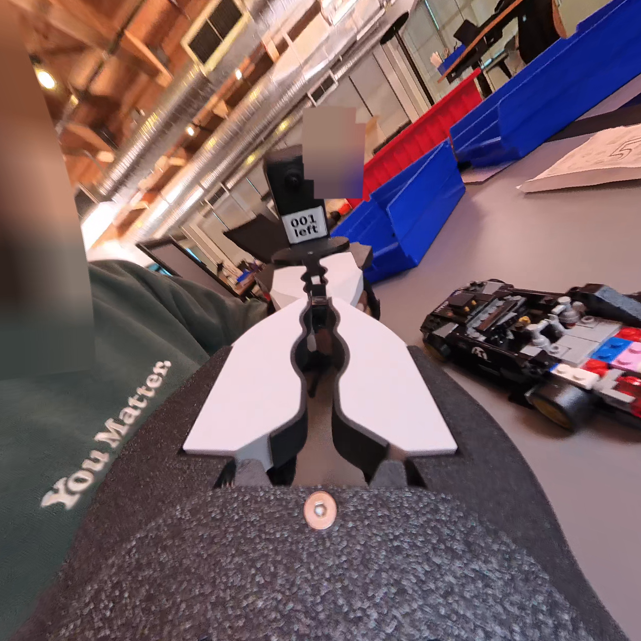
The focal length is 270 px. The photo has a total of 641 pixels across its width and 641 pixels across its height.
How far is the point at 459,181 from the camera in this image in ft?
1.730

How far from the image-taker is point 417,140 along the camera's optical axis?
705mm

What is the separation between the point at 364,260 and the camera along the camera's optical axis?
197 mm

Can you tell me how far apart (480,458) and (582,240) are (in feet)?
0.900

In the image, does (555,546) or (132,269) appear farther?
(132,269)

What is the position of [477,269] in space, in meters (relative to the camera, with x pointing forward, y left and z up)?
(0.306, -0.176, 0.057)

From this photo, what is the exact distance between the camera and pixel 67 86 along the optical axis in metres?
2.744

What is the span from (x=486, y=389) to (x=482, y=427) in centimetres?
14.0

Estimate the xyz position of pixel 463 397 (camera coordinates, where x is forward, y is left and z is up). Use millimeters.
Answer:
(77, -40, -22)

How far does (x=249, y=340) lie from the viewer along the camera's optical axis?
0.323ft

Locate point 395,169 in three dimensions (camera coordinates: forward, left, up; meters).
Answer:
(0.740, -0.203, 0.410)

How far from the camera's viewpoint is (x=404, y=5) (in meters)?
4.546

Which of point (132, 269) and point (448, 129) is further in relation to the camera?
point (448, 129)

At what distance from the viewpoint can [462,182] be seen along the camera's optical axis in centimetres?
53.6

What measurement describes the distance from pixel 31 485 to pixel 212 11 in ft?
13.080

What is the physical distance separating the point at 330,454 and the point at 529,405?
0.152 m

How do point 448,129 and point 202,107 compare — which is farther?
point 202,107

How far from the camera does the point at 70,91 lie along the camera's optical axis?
278.7 cm

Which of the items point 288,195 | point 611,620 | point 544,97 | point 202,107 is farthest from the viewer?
point 202,107

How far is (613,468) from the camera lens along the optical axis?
0.392ft

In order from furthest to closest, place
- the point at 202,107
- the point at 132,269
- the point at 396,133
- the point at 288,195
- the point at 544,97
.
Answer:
the point at 202,107 → the point at 396,133 → the point at 544,97 → the point at 132,269 → the point at 288,195

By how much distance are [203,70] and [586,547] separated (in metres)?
3.961

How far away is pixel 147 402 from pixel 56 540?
9.8 cm
